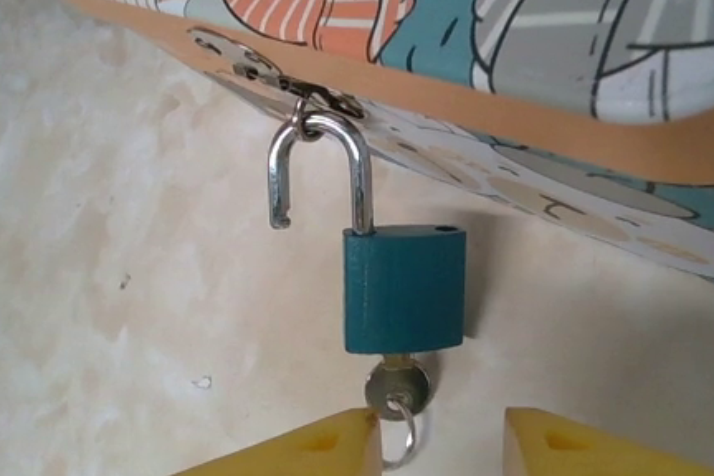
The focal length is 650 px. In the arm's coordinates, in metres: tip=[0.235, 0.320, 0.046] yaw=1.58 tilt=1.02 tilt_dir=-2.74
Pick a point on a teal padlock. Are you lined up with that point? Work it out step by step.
Teal padlock: pixel (402, 271)
Going straight down, the gripper lands at: (545, 456)
Gap right in the picture: about -0.017 m
Gap up in the picture: about 0.032 m
Picture right, in the arm's axes = (cos(yaw), sin(yaw)) = (cos(1.58), sin(1.58)) = (-0.009, 1.000)
Picture up, in the arm's axes = (-sin(yaw), cos(yaw)) = (-1.000, -0.009)
Move = gap right * picture right + gap up * picture up = -0.017 * (-0.009, 1.000) + 0.032 * (-1.000, -0.009) = (-0.032, -0.017) m
Target = tip + move = (0.235, 0.320) + (-0.032, -0.017) = (0.203, 0.303) m
Distance to move = sqrt((-0.032)^2 + (-0.017)^2) = 0.036 m
Lined up (within 0.02 m)? 0.036 >= 0.02, so no
